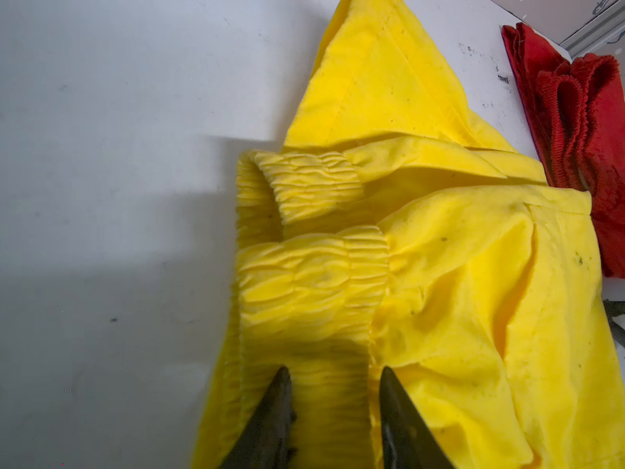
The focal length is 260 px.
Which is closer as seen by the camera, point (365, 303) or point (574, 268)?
point (365, 303)

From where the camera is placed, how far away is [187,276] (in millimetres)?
108

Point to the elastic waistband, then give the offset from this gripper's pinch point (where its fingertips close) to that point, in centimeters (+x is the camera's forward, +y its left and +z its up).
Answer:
[316,280], offset (-0.7, 0.5, 3.5)

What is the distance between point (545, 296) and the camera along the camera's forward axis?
0.13 metres

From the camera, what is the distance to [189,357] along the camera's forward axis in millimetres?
102

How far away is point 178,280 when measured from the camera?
10.6 cm

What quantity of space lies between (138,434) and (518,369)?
170mm

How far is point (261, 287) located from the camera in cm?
8.6

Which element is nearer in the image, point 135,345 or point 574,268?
point 135,345

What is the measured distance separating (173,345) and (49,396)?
0.106 ft

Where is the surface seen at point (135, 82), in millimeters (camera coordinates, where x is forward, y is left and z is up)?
(118, 75, 61)

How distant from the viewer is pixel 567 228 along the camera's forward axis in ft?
0.55

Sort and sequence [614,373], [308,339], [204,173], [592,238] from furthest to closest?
[592,238]
[614,373]
[204,173]
[308,339]

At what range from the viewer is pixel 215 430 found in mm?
96

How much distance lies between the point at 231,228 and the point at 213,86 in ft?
0.22

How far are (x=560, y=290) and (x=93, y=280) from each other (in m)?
0.22

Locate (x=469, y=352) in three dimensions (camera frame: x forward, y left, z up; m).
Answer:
(0.117, -0.073, -0.051)

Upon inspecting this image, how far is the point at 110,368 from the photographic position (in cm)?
9.3
